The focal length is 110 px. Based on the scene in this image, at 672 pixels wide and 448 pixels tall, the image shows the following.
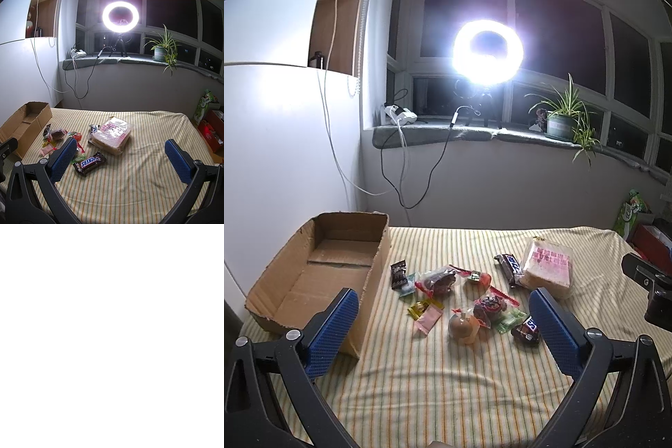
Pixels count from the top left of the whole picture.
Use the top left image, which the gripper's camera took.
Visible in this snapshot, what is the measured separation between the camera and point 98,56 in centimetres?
64.7

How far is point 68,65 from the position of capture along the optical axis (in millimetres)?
676

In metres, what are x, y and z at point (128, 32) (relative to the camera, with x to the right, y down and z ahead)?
(0.194, -1.035, 1.101)

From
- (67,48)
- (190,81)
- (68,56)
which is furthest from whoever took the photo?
(68,56)

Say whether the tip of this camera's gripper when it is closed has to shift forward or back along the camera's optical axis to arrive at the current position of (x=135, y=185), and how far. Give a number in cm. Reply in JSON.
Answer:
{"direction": "forward", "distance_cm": 6.8}

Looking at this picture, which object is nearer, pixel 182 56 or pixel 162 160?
pixel 162 160

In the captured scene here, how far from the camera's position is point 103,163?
0.249m

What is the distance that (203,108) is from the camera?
2.051 ft

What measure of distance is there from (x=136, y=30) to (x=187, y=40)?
754 mm

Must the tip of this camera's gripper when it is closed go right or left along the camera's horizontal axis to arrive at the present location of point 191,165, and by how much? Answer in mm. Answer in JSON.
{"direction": "right", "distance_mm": 48}

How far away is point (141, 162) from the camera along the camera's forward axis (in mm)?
249

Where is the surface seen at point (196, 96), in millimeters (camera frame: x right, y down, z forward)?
(703, -122, 671)

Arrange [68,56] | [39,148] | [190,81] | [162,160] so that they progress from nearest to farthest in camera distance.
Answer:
[162,160], [39,148], [190,81], [68,56]

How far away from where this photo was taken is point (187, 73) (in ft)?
1.937

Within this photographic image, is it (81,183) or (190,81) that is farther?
(190,81)

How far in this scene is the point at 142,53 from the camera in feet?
3.936

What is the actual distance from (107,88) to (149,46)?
37.33 inches

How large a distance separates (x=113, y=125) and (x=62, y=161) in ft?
0.802

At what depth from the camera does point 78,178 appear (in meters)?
0.212

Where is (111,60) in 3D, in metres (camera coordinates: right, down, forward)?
(-0.010, -0.333, 0.638)

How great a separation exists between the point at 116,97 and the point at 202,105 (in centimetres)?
72.9

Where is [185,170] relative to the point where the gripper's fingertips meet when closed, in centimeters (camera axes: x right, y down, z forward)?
(4.4, 1.3, -7.3)

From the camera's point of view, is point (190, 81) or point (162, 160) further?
point (190, 81)

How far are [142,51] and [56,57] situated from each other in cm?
104.7

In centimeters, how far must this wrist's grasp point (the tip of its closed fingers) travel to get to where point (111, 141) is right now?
15.0

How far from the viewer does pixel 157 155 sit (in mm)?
263

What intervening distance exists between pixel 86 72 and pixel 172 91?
25.39 inches
